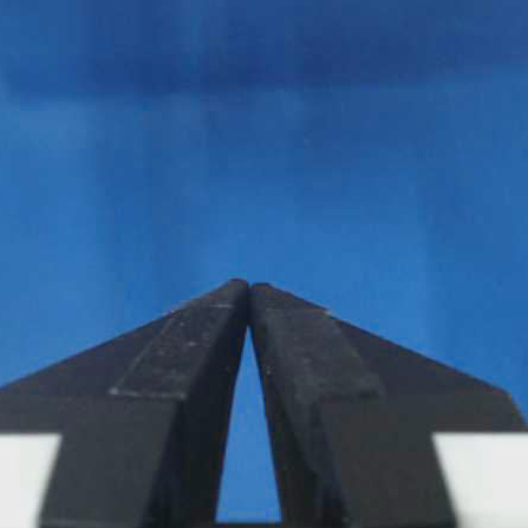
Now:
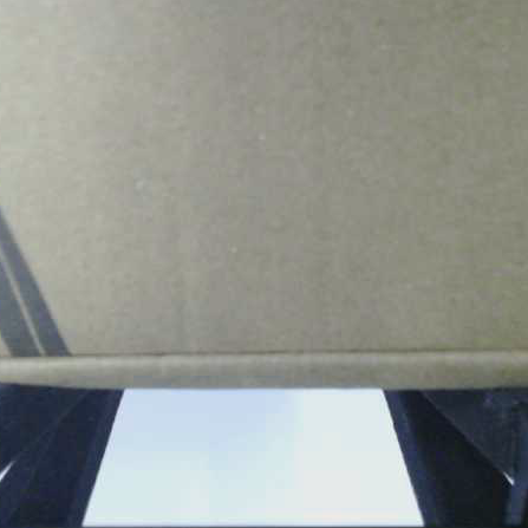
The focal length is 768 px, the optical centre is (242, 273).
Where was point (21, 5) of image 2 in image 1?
out of view
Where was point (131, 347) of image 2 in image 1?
out of view
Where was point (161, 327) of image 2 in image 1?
out of view
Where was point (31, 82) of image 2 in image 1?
out of view
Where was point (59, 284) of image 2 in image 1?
out of view
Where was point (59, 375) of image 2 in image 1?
out of view
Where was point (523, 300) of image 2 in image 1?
out of view
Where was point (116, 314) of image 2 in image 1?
out of view
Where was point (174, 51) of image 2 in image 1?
out of view
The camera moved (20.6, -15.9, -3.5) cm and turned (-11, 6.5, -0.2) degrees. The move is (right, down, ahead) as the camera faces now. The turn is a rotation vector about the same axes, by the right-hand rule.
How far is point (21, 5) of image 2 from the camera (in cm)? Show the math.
Match in image 1: out of view, so can't triangulate
Estimated depth ~ 7.9 cm
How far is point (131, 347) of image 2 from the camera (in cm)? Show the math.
Match in image 1: out of view, so can't triangulate
Estimated depth ~ 9.8 cm
